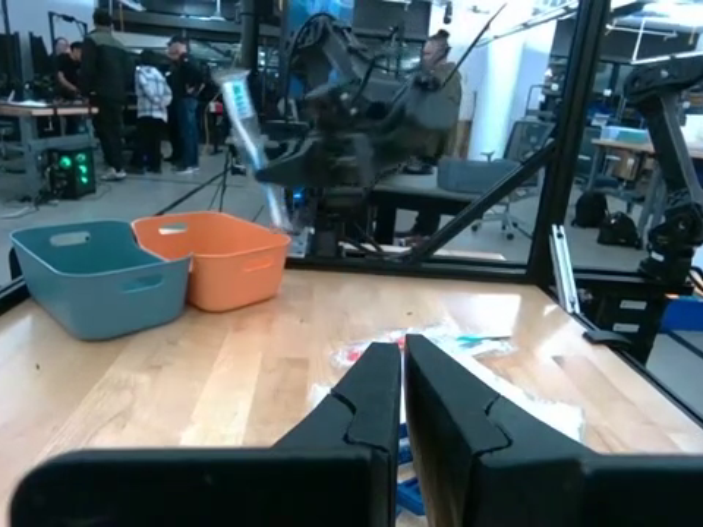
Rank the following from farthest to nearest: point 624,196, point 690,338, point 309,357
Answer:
point 624,196, point 690,338, point 309,357

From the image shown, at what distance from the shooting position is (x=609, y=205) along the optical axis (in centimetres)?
384.3

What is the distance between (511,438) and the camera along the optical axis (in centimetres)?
6.1

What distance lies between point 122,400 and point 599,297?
29.88 inches

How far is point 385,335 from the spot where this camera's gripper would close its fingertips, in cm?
46.5

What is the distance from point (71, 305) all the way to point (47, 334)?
59mm

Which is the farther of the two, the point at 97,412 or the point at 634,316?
the point at 634,316

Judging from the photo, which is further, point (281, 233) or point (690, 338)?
point (690, 338)

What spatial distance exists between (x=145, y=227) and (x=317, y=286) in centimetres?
25.2

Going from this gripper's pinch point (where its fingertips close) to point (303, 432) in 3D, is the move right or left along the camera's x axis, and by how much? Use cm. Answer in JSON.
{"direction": "left", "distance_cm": 1.7}

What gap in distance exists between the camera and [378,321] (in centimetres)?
60.3

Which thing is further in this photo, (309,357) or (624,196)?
(624,196)

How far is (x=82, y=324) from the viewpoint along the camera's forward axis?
477 mm

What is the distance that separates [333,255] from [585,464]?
29.65 inches

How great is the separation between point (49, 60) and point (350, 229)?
422.8cm

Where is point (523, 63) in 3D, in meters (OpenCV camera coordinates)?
(1.289, -1.498, 3.537)

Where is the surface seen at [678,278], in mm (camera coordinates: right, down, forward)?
(565, 27, 806)

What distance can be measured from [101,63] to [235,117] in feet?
12.078

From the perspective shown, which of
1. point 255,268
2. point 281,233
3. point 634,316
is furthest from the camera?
point 634,316

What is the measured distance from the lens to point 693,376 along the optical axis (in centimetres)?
216.1

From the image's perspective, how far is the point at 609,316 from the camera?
0.829 metres

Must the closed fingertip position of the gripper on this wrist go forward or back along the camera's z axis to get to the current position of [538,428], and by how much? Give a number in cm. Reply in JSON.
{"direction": "back", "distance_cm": 4.6}

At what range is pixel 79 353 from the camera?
0.467 meters

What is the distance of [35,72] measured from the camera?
3.822 m

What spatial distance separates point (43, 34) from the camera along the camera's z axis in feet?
12.470

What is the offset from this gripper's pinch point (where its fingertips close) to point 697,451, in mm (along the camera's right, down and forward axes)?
(285, 141, 288)

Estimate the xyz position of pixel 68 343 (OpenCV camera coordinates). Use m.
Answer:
(-0.290, 0.082, 0.483)
